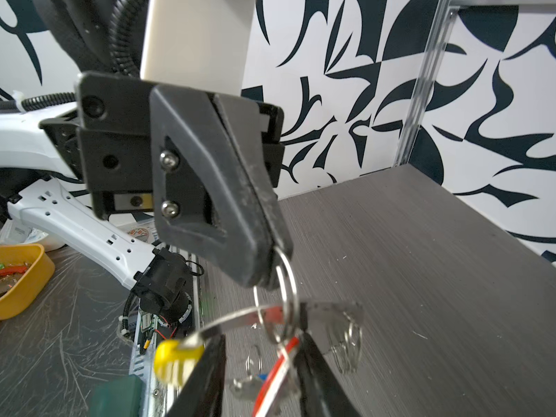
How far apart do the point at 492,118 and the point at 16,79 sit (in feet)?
3.337

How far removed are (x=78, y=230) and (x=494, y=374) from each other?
0.663 m

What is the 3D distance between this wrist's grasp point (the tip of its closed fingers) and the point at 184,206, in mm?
64

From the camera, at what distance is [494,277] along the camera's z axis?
498 mm

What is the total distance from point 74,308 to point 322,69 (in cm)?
78.2

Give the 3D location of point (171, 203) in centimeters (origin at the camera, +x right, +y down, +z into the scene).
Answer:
(-4.8, -0.2, 10.1)

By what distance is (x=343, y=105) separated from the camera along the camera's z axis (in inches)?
26.89

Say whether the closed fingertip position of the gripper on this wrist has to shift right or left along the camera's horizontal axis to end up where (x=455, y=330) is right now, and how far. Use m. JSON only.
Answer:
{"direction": "right", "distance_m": 0.315}

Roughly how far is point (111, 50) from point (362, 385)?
1.574 feet

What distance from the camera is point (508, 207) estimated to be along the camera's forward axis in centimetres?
59.4

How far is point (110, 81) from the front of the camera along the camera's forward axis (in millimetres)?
84

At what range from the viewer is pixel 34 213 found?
0.303m

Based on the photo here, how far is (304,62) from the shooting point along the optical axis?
58.0 centimetres

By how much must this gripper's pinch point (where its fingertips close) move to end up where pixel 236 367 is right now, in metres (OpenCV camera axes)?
(-0.005, -0.005, -0.022)

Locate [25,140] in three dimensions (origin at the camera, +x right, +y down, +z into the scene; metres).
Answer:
(-0.263, -0.067, 0.225)

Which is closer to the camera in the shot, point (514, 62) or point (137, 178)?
point (137, 178)

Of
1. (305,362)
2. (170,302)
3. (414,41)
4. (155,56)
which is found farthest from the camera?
(414,41)

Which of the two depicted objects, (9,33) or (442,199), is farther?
(442,199)

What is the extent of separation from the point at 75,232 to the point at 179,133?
14.34 inches

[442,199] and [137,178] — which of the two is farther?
[442,199]

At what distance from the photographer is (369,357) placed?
400 mm

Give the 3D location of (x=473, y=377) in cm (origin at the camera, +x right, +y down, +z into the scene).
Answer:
(29.7, 24.2, 37.7)

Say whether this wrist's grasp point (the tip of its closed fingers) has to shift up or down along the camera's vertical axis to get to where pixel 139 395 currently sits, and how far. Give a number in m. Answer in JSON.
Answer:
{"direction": "down", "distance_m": 0.230}

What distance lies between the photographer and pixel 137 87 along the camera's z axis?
0.089 m

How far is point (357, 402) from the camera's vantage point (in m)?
0.357

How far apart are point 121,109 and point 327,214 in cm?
59.9

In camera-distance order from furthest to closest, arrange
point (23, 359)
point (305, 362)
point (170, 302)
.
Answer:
1. point (23, 359)
2. point (170, 302)
3. point (305, 362)
